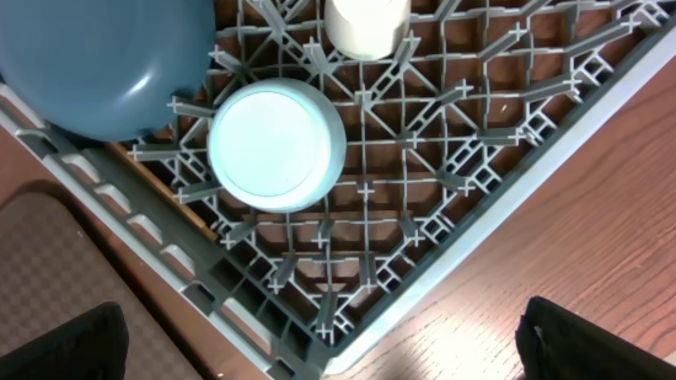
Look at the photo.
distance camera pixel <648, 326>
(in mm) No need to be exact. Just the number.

406

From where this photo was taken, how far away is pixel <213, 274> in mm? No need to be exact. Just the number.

364

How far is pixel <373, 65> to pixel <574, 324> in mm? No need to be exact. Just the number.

329

